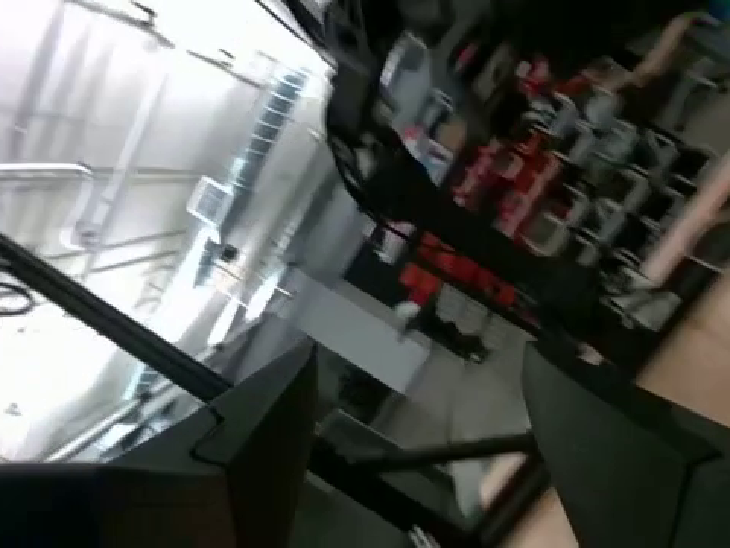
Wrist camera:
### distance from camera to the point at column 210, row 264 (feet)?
~15.6 feet.

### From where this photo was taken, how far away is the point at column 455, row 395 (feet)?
~15.3 feet.

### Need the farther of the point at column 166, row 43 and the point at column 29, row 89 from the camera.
The point at column 166, row 43.

